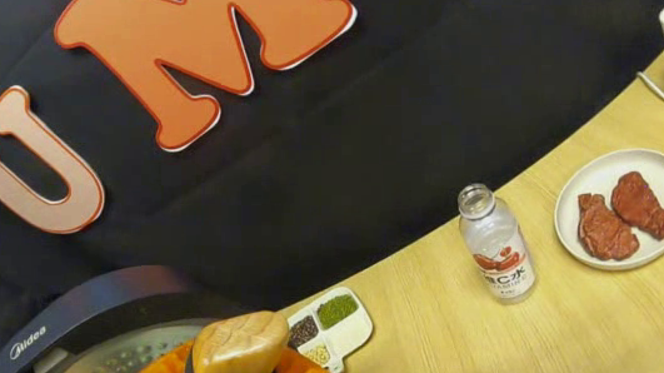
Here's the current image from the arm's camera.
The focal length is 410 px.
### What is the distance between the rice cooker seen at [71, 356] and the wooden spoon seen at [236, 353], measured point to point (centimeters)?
13.8 cm

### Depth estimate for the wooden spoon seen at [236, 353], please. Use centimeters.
10.8 cm

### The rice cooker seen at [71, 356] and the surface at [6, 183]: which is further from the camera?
the surface at [6, 183]

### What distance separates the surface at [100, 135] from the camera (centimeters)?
53.6 cm

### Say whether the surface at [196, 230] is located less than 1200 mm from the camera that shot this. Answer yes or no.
yes

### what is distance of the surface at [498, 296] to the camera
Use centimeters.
45.4 cm

